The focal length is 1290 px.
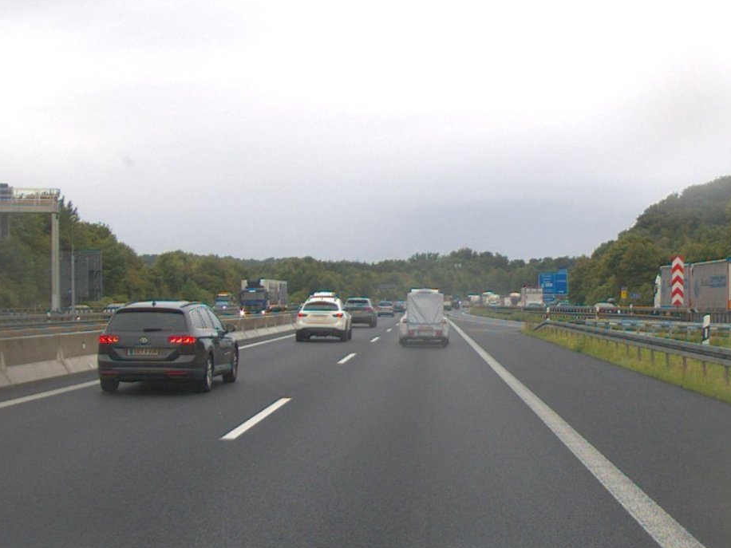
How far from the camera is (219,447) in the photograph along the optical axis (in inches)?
534

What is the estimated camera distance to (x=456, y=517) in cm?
916

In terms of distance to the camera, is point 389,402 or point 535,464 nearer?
point 535,464

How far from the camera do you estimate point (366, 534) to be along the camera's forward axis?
8.55 meters

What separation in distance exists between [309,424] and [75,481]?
17.7 ft

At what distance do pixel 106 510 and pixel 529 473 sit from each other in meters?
3.95

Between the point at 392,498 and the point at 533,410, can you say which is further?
the point at 533,410

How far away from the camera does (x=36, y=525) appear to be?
895cm

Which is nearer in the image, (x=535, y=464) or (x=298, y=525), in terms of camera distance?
(x=298, y=525)

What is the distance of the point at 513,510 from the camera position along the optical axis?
9654 mm

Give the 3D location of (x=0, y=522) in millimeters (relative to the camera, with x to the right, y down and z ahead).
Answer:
(-2522, 1648, 9073)

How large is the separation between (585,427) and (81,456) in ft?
20.9

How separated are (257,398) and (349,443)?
6.26 m

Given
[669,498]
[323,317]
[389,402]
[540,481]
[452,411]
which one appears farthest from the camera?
[323,317]

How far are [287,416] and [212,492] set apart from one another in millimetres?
6861

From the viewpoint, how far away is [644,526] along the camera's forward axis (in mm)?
8884

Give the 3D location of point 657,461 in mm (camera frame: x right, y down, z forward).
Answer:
(2902, 1773, 12600)

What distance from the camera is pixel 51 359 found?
81.2ft

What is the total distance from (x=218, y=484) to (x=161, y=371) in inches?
375

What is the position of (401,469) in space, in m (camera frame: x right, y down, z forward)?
(0.34, 1.71, 11.78)

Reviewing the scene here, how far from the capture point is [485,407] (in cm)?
1881

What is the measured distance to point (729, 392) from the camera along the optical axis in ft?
69.8

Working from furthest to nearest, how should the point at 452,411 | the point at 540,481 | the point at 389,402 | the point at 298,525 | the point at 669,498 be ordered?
1. the point at 389,402
2. the point at 452,411
3. the point at 540,481
4. the point at 669,498
5. the point at 298,525
